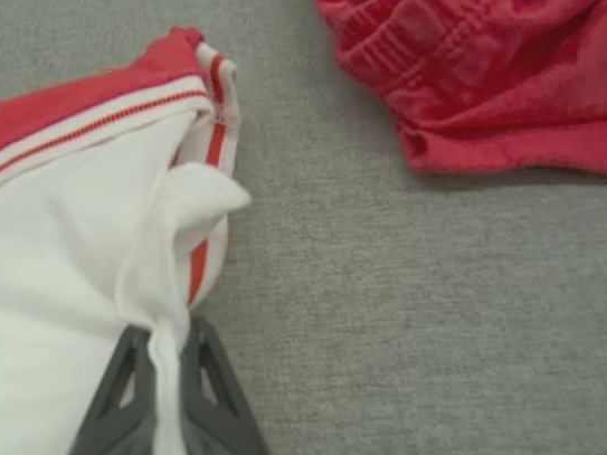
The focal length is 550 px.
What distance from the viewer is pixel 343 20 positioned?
17.1 cm

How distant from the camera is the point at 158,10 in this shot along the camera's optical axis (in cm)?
23.1

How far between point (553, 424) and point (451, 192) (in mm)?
66

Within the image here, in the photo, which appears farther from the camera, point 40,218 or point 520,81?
point 520,81

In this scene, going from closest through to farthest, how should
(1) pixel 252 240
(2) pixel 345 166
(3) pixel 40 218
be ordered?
(3) pixel 40 218 < (1) pixel 252 240 < (2) pixel 345 166

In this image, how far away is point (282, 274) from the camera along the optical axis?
14.4 centimetres

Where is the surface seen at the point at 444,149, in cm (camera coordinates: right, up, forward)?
(3.6, 2.0, 16.2)

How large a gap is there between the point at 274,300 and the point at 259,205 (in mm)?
32

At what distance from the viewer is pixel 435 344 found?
135 mm

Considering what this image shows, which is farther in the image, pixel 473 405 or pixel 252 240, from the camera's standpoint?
pixel 252 240

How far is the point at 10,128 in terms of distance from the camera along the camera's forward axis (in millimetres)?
134

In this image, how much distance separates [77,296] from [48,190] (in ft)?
0.092

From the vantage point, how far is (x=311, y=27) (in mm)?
224

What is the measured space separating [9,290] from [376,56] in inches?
4.48

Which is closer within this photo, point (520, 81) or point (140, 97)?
point (140, 97)

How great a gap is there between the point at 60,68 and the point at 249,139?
0.272ft

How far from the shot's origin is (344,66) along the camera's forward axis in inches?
6.88

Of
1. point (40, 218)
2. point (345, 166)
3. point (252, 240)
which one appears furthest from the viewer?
point (345, 166)

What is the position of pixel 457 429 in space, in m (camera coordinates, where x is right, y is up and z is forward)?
(0.032, -0.042, 0.122)

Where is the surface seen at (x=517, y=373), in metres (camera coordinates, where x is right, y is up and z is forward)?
(0.045, -0.032, 0.132)

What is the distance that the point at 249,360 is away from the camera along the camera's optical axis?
12.7 cm

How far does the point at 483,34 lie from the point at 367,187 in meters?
0.045

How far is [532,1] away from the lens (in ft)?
0.545
